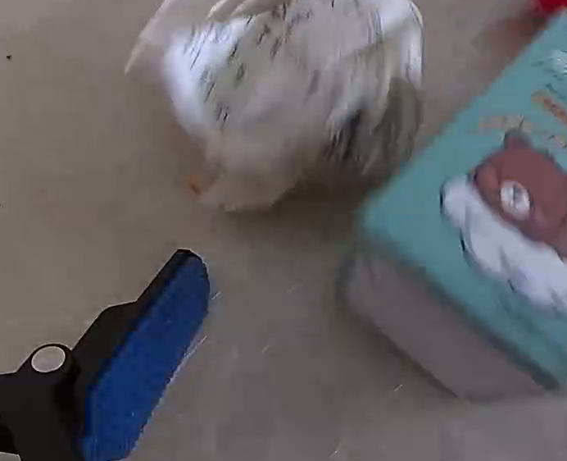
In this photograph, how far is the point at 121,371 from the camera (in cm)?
8.4

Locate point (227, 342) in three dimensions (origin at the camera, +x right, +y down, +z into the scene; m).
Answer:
(-0.014, 0.027, 0.120)

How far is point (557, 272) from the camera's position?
75 millimetres

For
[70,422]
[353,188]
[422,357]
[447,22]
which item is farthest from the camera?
[447,22]

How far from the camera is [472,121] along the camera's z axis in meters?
0.09

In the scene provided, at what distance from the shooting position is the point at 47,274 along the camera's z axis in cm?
12.4

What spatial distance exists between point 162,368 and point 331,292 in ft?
0.15

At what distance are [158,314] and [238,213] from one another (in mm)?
42

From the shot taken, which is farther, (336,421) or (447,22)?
(447,22)

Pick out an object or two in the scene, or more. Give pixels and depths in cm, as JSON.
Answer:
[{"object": "bench", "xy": [4, 93], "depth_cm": 14.2}, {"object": "teal bear-printed box", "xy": [520, 208], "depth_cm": 8.0}]

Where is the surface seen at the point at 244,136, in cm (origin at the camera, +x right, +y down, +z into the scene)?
(-0.9, -2.0, 10.8)

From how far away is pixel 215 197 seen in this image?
132 mm

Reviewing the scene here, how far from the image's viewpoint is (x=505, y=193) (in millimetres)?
81

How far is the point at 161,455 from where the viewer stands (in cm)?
11.0

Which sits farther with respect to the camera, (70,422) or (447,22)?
(447,22)

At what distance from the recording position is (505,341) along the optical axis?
2.87 inches

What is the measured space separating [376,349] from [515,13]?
13.3cm
